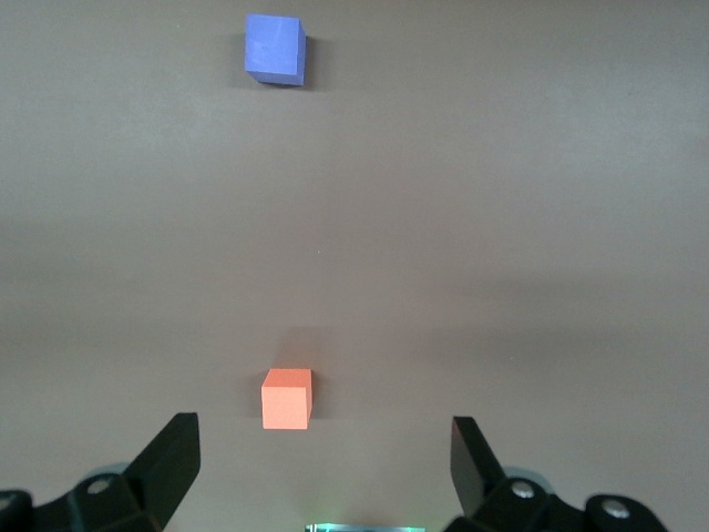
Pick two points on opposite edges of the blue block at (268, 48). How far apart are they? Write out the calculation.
Physical span ≈ 6.9 cm
Edges: (245, 48), (305, 50)
Apparent span = √((305 − 245)² + (50 − 48)²) = 60 px
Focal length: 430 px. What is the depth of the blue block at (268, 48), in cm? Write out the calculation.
Depth = focal length × physical span / apparent span = 430 × 6.9 / 60 = 49.5 cm
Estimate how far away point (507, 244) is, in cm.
58.9
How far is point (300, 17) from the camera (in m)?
0.531
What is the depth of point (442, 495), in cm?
67.3
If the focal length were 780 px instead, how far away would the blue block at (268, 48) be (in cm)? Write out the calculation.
Depth = focal length × physical span / apparent span = 780 × 6.9 / 60 = 89.7 cm
